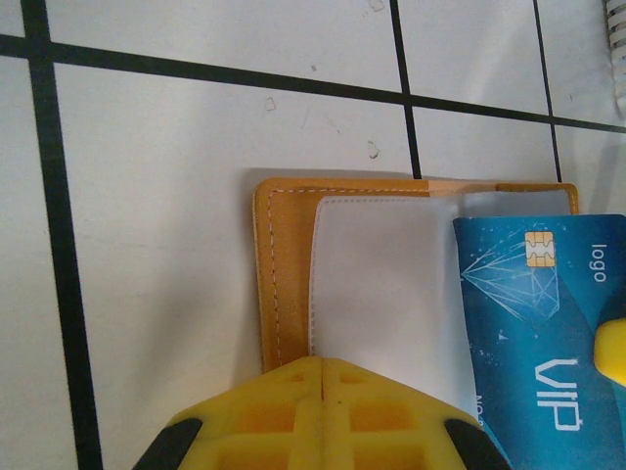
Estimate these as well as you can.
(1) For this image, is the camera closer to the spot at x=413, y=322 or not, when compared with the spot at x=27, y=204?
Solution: No.
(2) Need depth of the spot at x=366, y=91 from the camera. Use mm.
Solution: 117 millimeters.
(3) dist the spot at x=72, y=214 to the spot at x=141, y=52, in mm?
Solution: 37 millimeters.
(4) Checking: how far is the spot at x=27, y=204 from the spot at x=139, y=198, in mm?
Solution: 19 millimeters.
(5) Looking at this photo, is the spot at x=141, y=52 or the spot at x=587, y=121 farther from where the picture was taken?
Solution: The spot at x=587, y=121.
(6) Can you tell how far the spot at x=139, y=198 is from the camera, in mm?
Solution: 79 millimeters.
